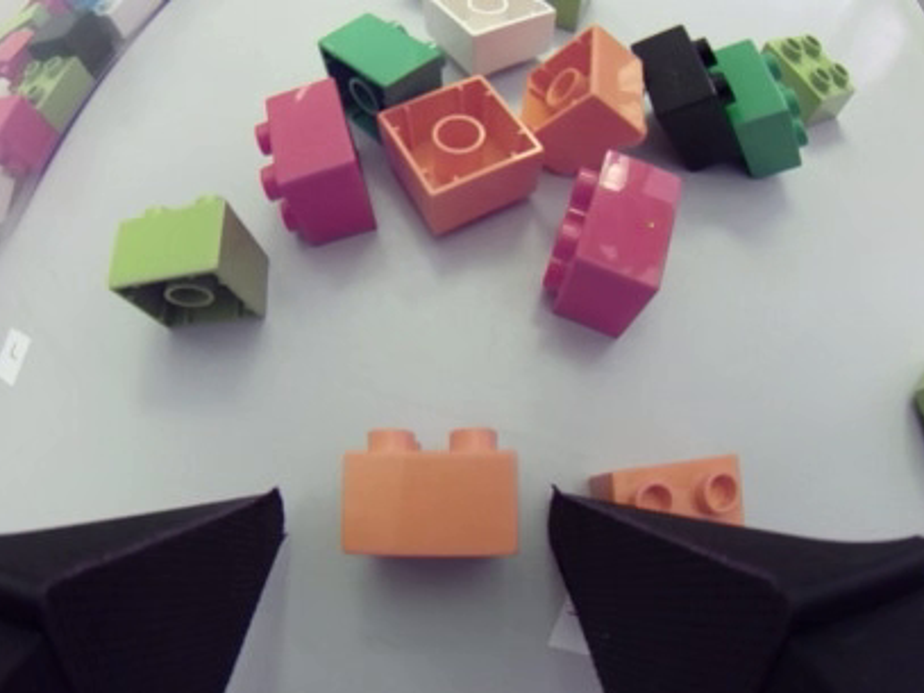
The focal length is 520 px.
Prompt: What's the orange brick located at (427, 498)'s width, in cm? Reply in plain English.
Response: Looks like 2cm.

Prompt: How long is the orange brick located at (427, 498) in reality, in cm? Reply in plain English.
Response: I make the orange brick located at (427, 498) about 3cm.

